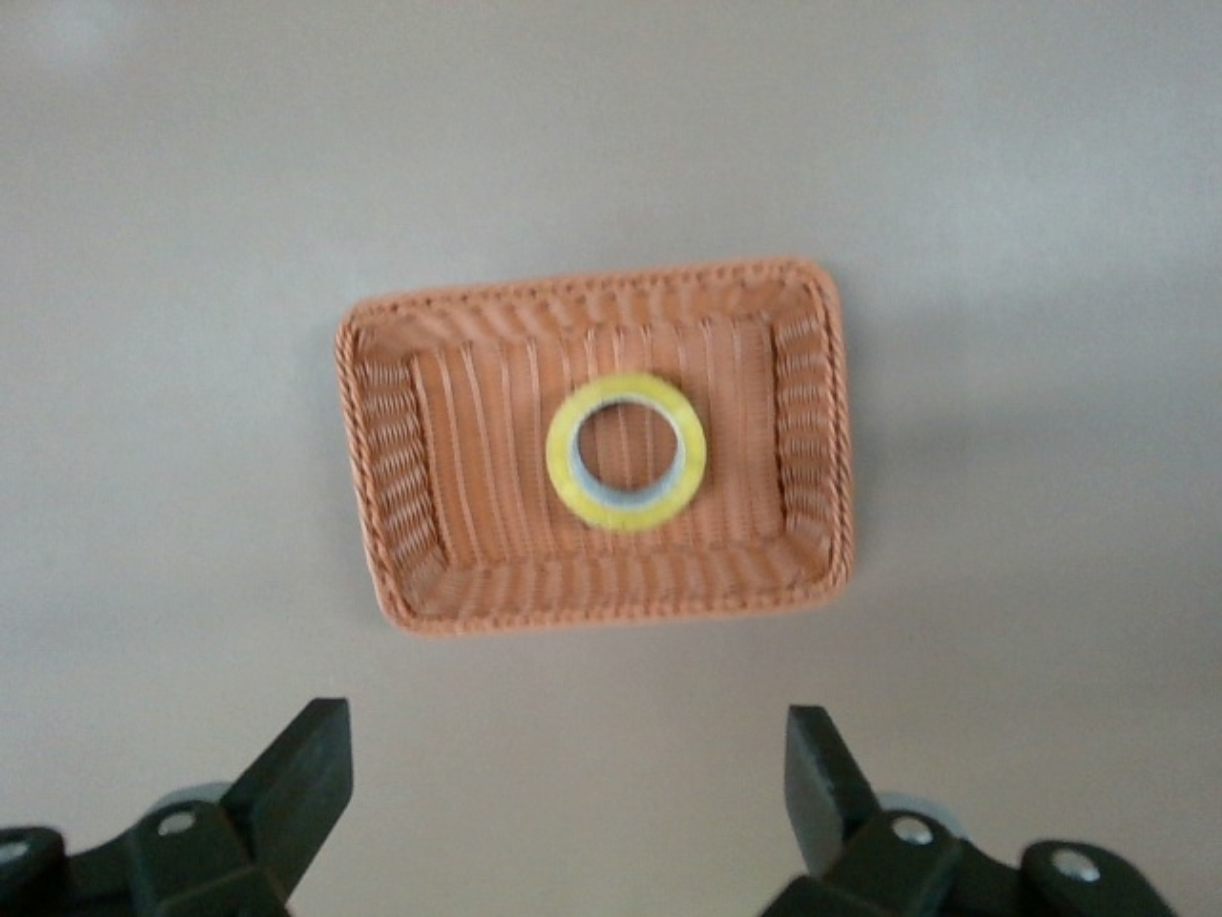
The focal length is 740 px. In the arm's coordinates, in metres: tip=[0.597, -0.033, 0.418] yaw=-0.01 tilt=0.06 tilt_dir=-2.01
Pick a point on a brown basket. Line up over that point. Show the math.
Brown basket: pixel (455, 377)
Spot straight below the gripper: (617, 469)
Error right in the image ≈ -0.123 m
Error up in the image ≈ 0.075 m
Image right, in the arm's axes = (cos(yaw), sin(yaw)) = (cos(-0.01), sin(-0.01)) = (1.000, -0.010)
Image up, in the arm's axes = (-sin(yaw), cos(yaw)) = (0.010, 1.000)
Move = error right · image right + error up · image up = -0.123 · (1.000, -0.010) + 0.075 · (0.010, 1.000) = (-0.122, 0.076) m
Target = tip + move = (0.597, -0.033) + (-0.122, 0.076) = (0.475, 0.043) m
Distance to move = √((-0.122)² + 0.076²) = 0.144 m
Lined up before moving (within 0.02 m)? 0.144 ≥ 0.02, so no
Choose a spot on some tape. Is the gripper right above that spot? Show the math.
Tape: pixel (604, 507)
Spot straight below the gripper: (617, 469)
Error right in the image ≈ -0.009 m
Error up in the image ≈ -0.020 m
Image right, in the arm's axes = (cos(yaw), sin(yaw)) = (cos(-0.01), sin(-0.01)) = (1.000, -0.010)
Image up, in the arm's axes = (-sin(yaw), cos(yaw)) = (0.010, 1.000)
Move = error right · image right + error up · image up = -0.009 · (1.000, -0.010) + (-0.020) · (0.010, 1.000) = (-0.009, -0.020) m
Target = tip + move = (0.597, -0.033) + (-0.009, -0.020) = (0.588, -0.053) m
Distance to move = √((-0.009)² + (-0.020)²) = 0.022 m
Lined up (within 0.02 m)? 0.022 ≥ 0.02, so no
